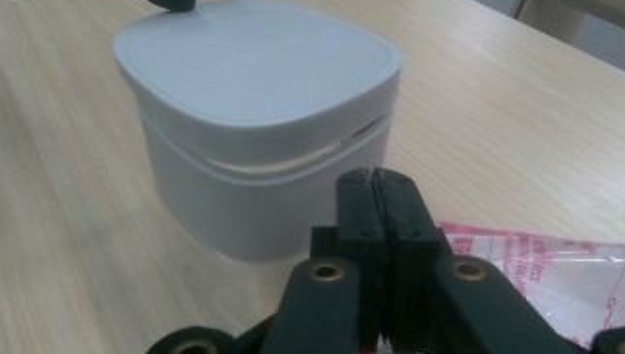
| distance camera to point <59, 279> (mm) | 198 |
| more distant of point <374, 136> / point <252, 31> | point <252, 31> |
| point <467, 89> distance to camera (mm) | 356 |
| farther of point <378, 74> and point <107, 295> | point <107, 295> |
| camera-to-point <397, 12> distance (mm) | 466 |
